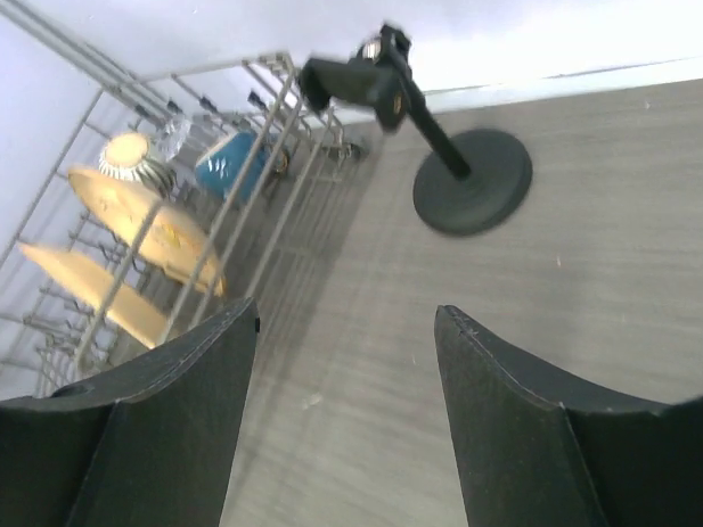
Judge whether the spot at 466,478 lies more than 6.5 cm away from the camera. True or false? True
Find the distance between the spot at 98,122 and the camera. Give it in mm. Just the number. 697
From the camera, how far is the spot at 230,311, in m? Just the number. 0.131
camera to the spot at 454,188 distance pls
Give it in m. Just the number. 0.407
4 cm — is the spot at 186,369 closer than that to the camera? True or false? False
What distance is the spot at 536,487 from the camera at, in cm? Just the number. 7.0
